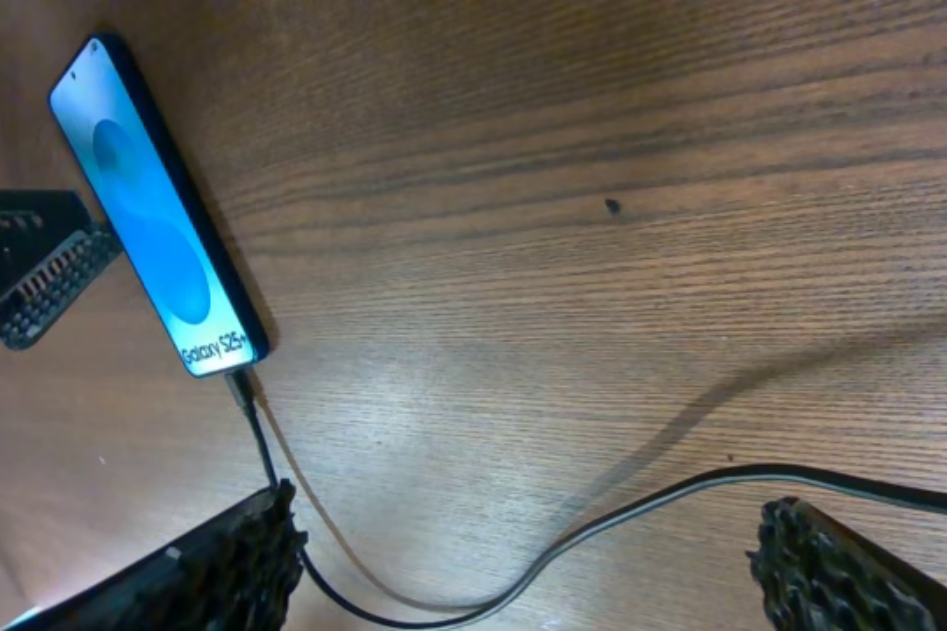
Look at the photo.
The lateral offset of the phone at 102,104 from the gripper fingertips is 20 centimeters to the left.
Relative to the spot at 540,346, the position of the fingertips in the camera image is lower.
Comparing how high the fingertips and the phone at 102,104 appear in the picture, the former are lower.
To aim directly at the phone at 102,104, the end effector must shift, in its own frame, up.
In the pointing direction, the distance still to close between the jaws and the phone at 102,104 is 20 centimeters.
